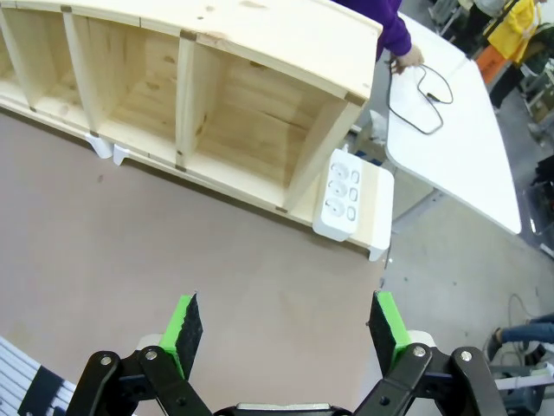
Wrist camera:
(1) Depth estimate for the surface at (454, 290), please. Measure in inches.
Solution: 68.7
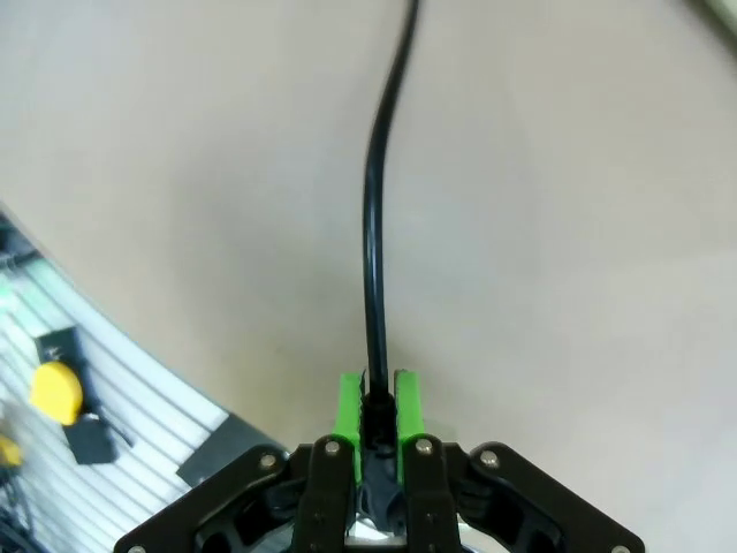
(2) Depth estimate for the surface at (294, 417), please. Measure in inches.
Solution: 8.6
